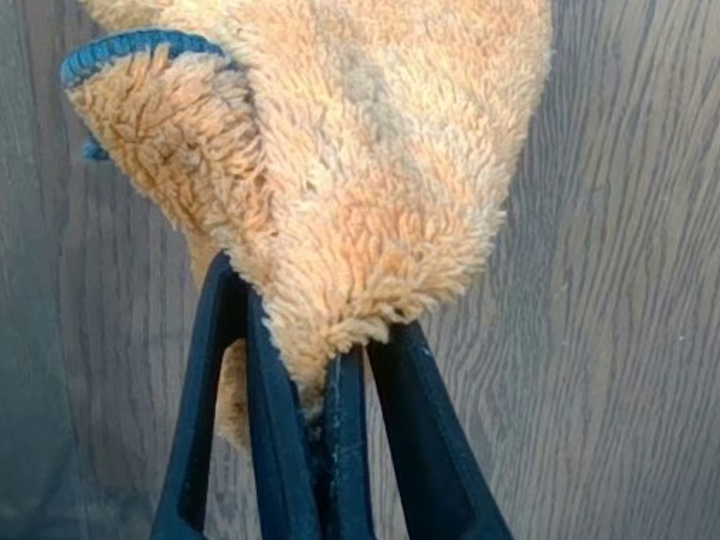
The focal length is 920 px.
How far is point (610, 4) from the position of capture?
426mm

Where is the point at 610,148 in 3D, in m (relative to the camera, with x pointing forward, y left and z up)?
(0.456, -0.115, 0.058)

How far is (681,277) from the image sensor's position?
1.611 ft

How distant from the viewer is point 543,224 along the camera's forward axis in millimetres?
470

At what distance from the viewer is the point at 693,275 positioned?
0.491 metres

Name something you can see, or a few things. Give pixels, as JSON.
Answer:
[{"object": "orange fluffy cloth", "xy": [346, 48]}]

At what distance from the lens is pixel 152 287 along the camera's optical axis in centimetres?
46.3

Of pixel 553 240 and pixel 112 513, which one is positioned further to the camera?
pixel 112 513

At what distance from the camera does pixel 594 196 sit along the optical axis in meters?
0.466

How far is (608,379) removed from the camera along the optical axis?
1.686ft

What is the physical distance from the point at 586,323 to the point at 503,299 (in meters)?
0.047

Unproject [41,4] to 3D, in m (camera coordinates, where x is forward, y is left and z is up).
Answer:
(0.398, 0.145, 0.120)

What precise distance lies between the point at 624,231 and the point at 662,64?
0.083m

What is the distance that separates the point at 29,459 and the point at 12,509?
40 mm

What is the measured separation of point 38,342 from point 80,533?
0.437ft

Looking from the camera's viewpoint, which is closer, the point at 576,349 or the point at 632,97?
the point at 632,97

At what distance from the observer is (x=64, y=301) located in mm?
461

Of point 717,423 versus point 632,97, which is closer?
point 632,97
